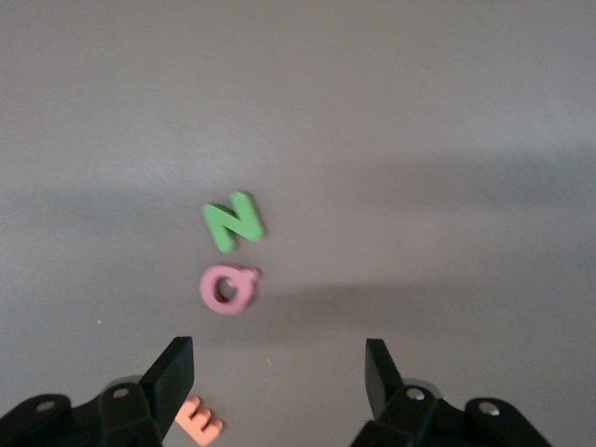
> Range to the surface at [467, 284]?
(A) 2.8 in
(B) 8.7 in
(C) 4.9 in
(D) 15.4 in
B
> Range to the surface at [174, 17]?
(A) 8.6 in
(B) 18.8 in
A
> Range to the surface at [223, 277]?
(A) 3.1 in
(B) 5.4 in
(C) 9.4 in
C
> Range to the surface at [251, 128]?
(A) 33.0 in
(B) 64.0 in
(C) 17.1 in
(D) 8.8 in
D
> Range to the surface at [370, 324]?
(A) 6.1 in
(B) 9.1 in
B
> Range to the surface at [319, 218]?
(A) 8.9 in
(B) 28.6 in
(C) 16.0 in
A
